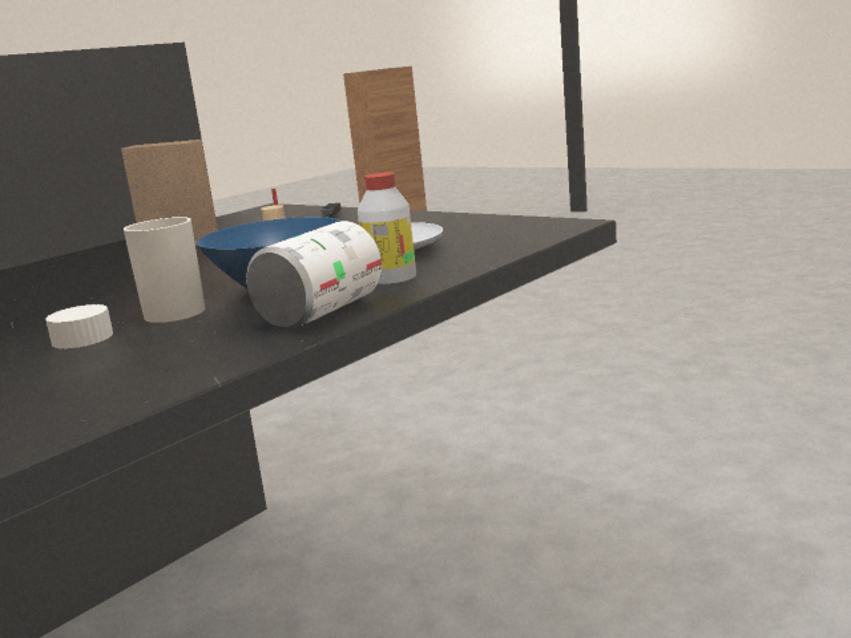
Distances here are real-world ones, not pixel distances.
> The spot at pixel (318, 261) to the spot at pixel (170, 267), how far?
0.16 meters
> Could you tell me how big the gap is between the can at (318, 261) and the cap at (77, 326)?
0.14 meters
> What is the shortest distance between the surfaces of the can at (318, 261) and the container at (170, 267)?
0.09 meters
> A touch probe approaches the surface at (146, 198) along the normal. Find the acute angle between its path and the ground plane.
0 degrees
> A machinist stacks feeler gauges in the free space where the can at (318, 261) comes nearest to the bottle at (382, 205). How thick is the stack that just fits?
0.04 meters
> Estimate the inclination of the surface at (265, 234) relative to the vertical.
33 degrees
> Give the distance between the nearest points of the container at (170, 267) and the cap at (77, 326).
0.03 meters
